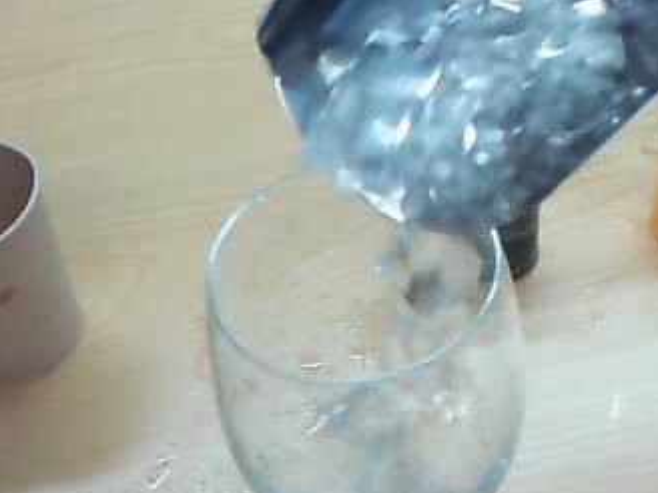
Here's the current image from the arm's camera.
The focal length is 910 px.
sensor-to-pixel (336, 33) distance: 8.3 in
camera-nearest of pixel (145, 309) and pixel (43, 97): Pixel (145, 309)
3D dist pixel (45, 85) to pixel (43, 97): 0.5 in
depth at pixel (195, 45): 23.5 in
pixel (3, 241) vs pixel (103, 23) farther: Pixel (103, 23)
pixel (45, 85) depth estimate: 23.0 in
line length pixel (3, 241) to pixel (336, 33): 8.2 in
